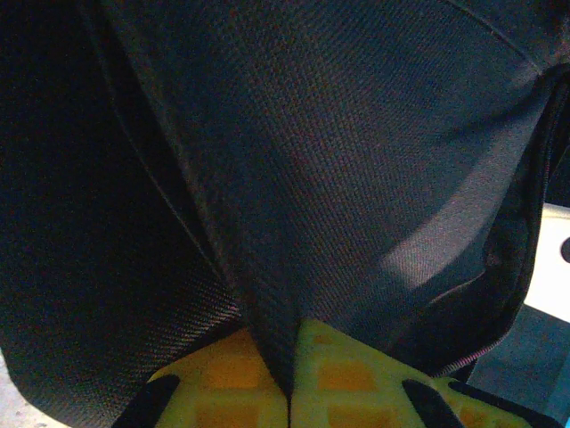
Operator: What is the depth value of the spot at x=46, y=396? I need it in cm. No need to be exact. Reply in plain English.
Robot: It's about 7 centimeters away.
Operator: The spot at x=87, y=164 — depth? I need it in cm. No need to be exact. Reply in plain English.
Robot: Roughly 7 centimeters from the viewpoint.
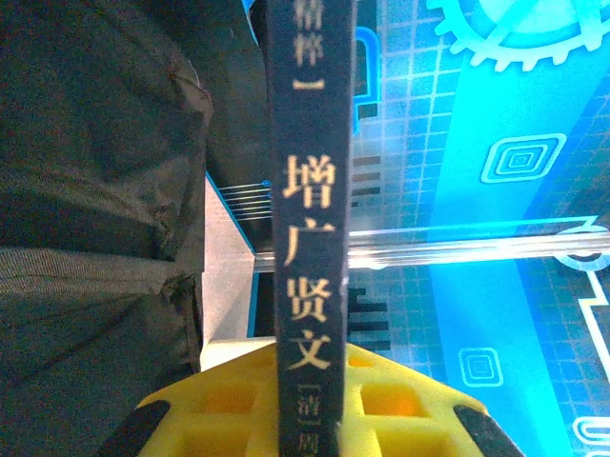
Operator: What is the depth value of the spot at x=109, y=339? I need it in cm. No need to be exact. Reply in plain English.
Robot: It's about 30 centimeters away.
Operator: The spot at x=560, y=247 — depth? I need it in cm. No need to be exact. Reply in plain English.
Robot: Roughly 82 centimeters from the viewpoint.
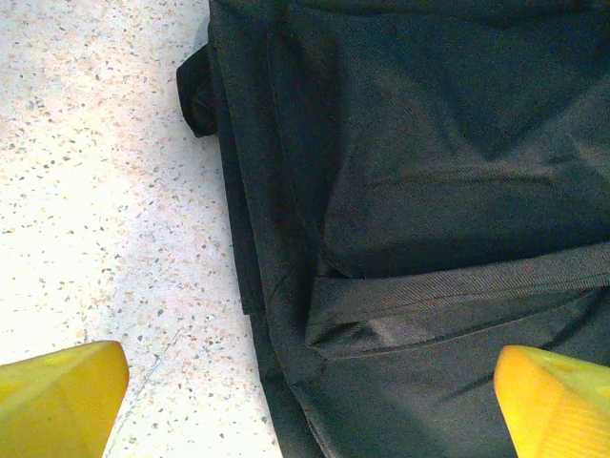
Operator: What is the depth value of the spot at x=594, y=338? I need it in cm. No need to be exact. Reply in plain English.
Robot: It's about 25 centimeters away.
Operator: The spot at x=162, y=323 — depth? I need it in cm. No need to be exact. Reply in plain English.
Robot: Roughly 23 centimeters from the viewpoint.
